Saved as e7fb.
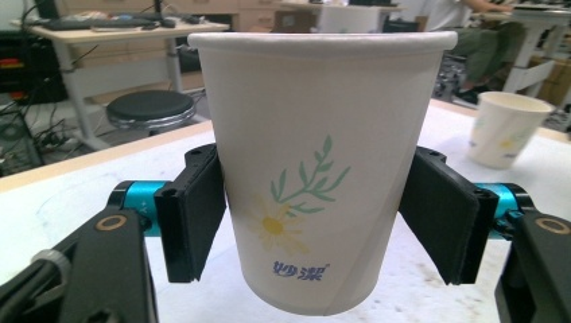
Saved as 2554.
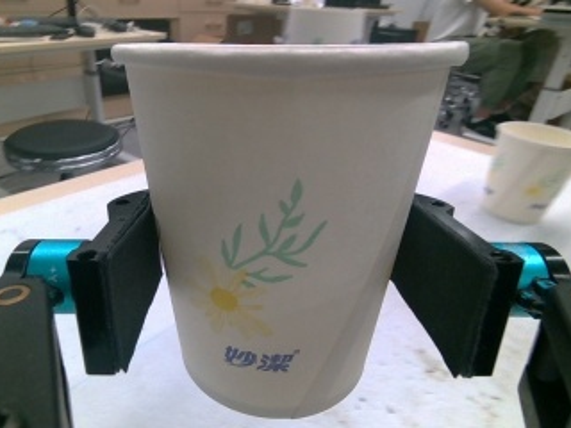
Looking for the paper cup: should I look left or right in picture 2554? right
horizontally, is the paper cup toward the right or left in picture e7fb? right
